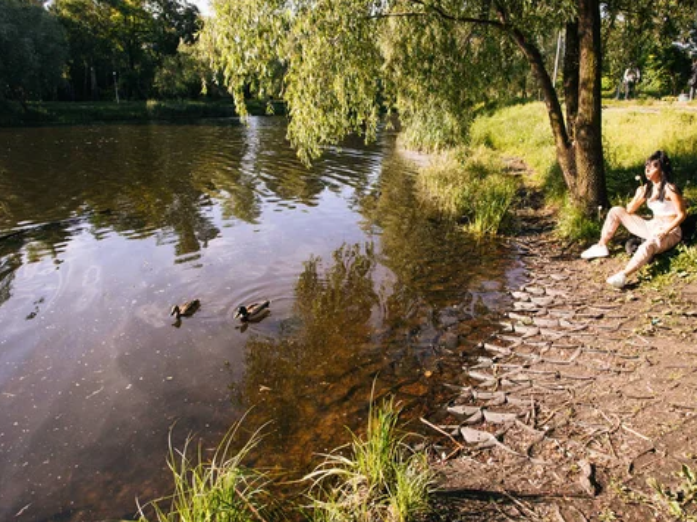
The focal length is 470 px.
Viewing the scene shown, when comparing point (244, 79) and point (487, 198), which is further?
point (487, 198)

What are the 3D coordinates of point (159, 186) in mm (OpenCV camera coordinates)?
(-7186, -2815, 17450)

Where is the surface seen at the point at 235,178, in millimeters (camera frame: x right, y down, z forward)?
(-4759, -3492, 19436)

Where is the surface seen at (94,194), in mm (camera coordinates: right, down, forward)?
(-8920, -2348, 16091)

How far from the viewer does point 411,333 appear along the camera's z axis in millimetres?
6736

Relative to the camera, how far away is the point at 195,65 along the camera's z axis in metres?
54.6

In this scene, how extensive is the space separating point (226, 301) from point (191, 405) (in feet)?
9.16

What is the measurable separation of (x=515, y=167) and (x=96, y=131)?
3251cm

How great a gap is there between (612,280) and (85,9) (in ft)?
228

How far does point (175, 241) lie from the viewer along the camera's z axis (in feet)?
37.0

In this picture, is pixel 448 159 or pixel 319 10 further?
pixel 448 159

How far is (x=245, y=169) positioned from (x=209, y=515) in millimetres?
19750

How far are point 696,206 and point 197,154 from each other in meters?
22.7

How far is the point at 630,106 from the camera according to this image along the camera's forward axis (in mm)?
25609

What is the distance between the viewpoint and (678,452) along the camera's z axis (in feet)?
11.9

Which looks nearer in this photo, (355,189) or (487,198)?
(487,198)

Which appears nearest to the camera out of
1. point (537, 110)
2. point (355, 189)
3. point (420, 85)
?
point (420, 85)

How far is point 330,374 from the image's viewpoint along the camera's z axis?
5859 millimetres

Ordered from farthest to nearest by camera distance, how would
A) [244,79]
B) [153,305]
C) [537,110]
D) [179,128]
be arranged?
[179,128] > [537,110] > [244,79] > [153,305]

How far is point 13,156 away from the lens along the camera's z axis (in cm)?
2322

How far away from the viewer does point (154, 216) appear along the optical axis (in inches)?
532

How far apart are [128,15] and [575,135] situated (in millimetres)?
69234

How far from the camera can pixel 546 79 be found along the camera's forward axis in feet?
31.2
